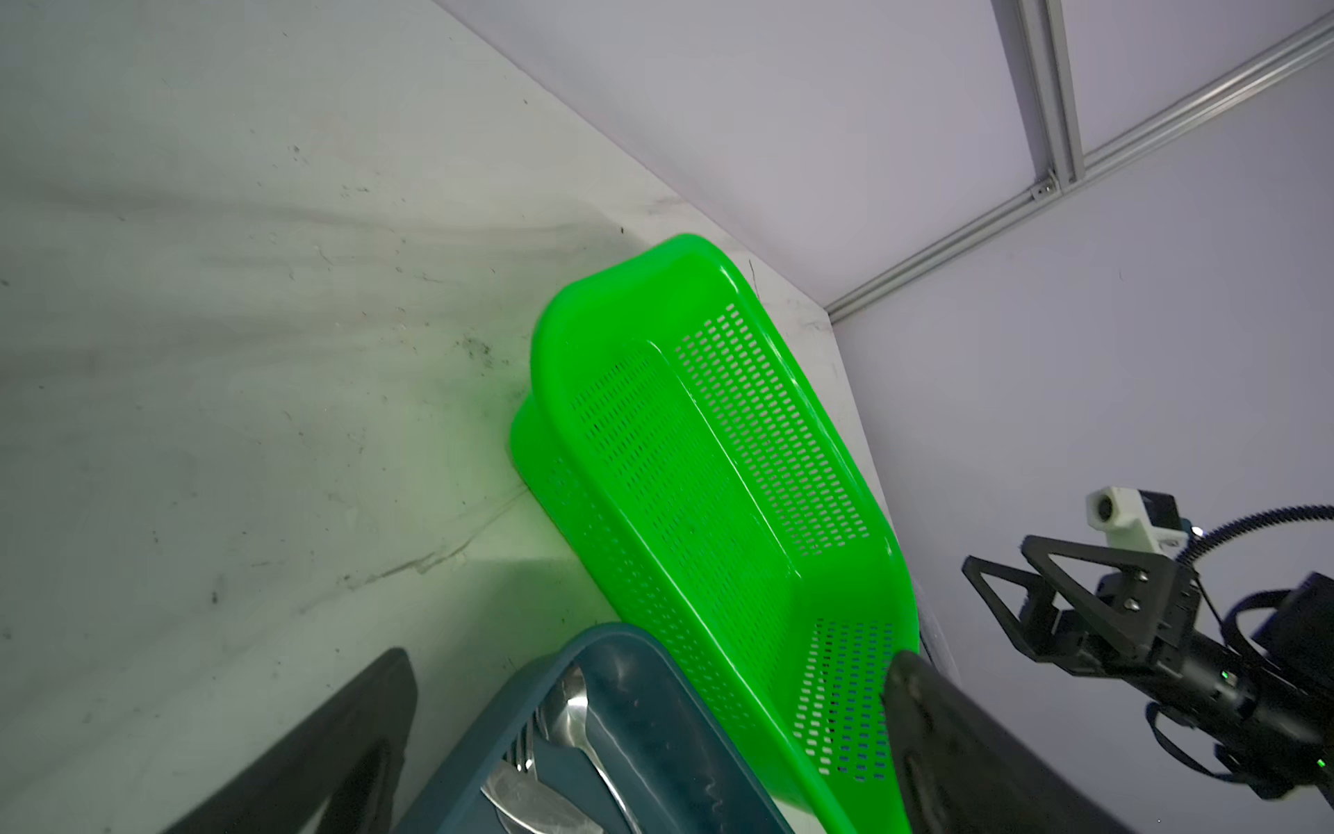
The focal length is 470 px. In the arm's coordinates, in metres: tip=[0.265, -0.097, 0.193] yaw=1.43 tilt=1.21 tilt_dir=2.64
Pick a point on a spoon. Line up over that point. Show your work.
Spoon: pixel (563, 714)
Going straight down, the gripper lands at: (366, 722)
Offset right in the picture: about 0.090 m
Offset up in the picture: about 0.006 m
Picture right, in the arm's axes = (cos(yaw), sin(yaw)) = (cos(1.43), sin(1.43)) = (0.140, 0.990)
Picture up, in the arm's axes = (-sin(yaw), cos(yaw)) = (-0.990, 0.140)
Move = offset right * picture right + offset up * picture up = 0.090 * (0.140, 0.990) + 0.006 * (-0.990, 0.140) = (0.007, 0.090) m
Target = tip + move = (0.265, -0.097) + (0.007, 0.090) = (0.272, -0.007) m
Length of the move = sqrt(0.007^2 + 0.090^2) = 0.090 m
Already lined up (within 0.02 m)? 0.090 >= 0.02, so no
